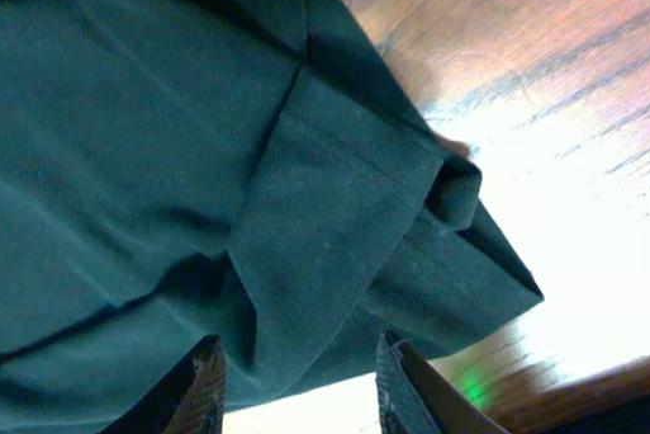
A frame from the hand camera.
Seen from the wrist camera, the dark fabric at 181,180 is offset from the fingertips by 55 mm left.
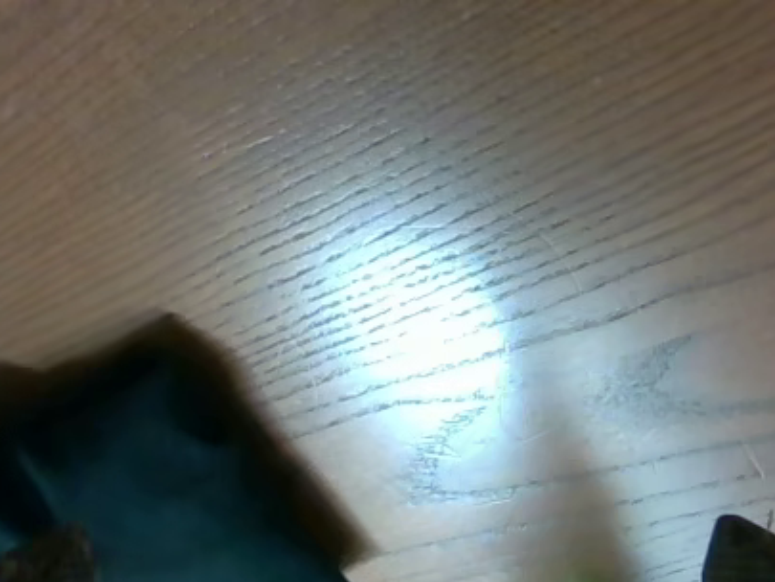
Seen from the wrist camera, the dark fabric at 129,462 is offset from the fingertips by 96 mm left.
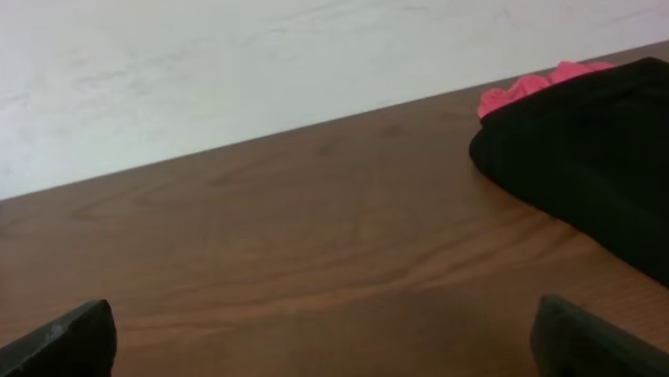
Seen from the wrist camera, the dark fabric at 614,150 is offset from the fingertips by 255 mm right.
